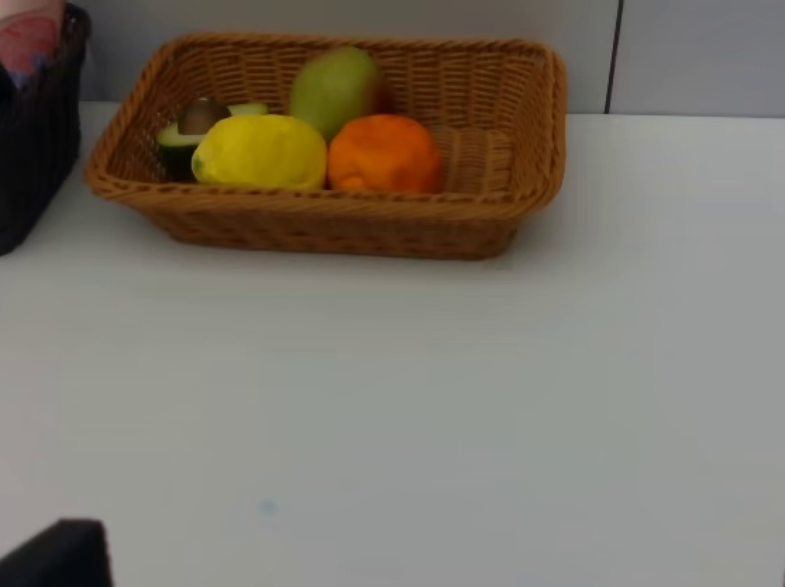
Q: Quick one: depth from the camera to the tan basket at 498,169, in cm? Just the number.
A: 60.8
